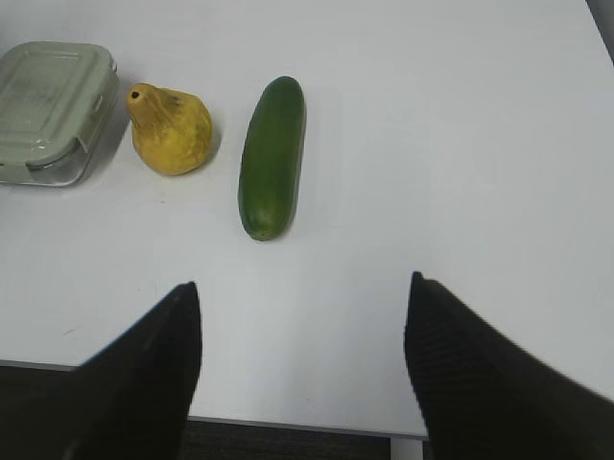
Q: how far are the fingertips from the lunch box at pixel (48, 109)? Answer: approximately 0.352 metres
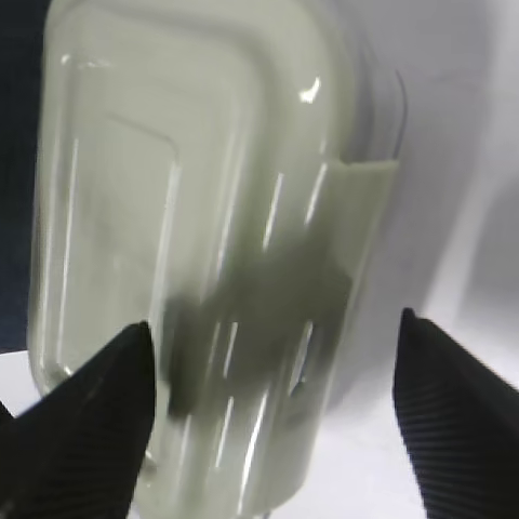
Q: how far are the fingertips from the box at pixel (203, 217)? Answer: approximately 0.034 metres
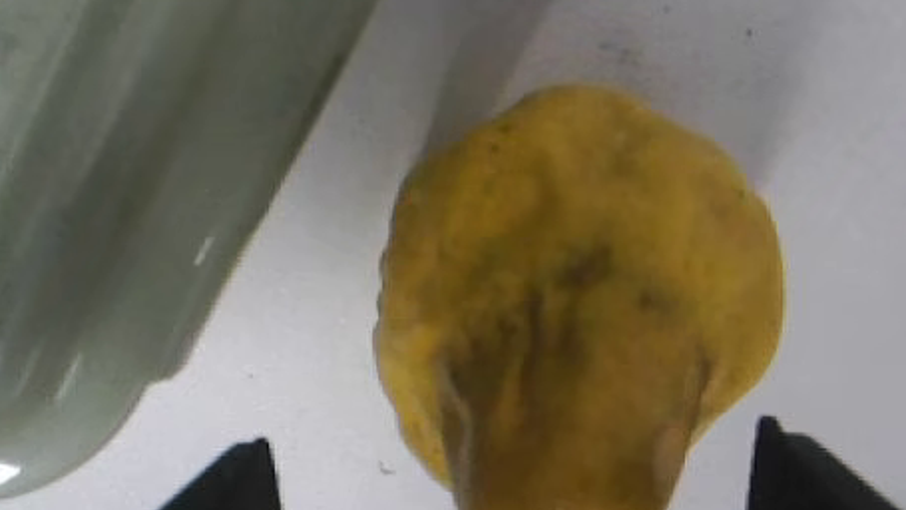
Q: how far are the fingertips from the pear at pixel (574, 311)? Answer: approximately 0.027 metres
